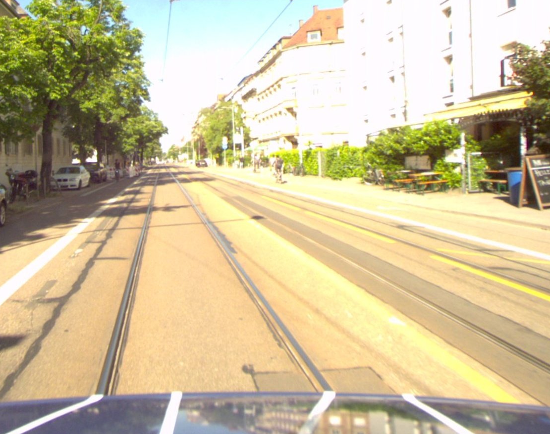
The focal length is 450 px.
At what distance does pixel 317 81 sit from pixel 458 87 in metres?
32.8

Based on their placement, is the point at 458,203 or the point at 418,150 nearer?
the point at 458,203

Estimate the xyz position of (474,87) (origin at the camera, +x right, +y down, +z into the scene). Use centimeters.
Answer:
(994, -693, 2584)

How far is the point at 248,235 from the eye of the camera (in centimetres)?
958

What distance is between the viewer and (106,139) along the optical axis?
41722mm

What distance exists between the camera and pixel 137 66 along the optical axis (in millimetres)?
35415

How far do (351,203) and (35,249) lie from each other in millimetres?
11393

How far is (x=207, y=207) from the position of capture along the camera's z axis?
579 inches

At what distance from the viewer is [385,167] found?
73.7 feet

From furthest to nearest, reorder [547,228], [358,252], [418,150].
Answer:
[418,150] > [547,228] > [358,252]

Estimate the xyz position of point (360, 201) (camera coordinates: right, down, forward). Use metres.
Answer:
(2.81, -0.63, 17.45)

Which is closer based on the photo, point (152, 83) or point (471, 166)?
point (471, 166)

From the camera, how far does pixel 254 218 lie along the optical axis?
12257 millimetres

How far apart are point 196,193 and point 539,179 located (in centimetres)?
1269

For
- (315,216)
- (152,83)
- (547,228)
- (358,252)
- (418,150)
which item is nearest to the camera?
(358,252)

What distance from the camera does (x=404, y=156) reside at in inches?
821

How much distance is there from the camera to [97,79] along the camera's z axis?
21.8m

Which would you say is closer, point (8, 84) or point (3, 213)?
point (3, 213)

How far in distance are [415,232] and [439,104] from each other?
20.7 metres

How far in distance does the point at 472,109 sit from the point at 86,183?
19.9 meters

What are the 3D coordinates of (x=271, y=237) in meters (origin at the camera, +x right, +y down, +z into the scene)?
(-0.19, 0.39, 9.44)

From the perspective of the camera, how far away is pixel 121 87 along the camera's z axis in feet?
109

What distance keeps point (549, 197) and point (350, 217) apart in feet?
15.8
